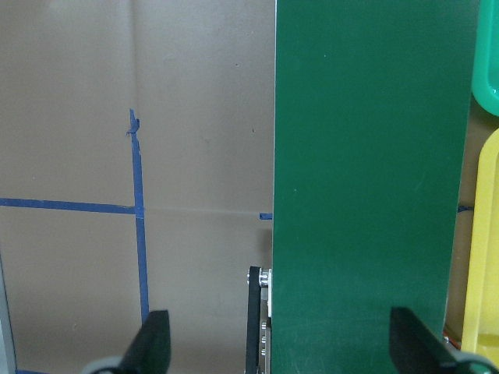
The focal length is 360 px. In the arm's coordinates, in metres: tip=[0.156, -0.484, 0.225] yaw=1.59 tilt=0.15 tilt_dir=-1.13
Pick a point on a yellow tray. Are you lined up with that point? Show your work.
Yellow tray: pixel (480, 330)
Where the gripper would land: (290, 227)
Offset right in the image ≈ 0.195 m
Offset up in the image ≈ -0.128 m
Image right, in the arm's axes = (cos(yaw), sin(yaw)) = (cos(1.59), sin(1.59)) = (-0.019, 1.000)
Image up, in the arm's axes = (-sin(yaw), cos(yaw)) = (-1.000, -0.019)
Move = offset right × image right + offset up × image up = 0.195 × (-0.019, 1.000) + (-0.128) × (-1.000, -0.019) = (0.124, 0.197) m
Target = tip + move = (0.156, -0.484) + (0.124, 0.197) = (0.280, -0.287) m
Distance to move = √(0.124² + 0.197²) = 0.233 m
Lined up (within 0.02 m)? 0.233 ≥ 0.02, so no
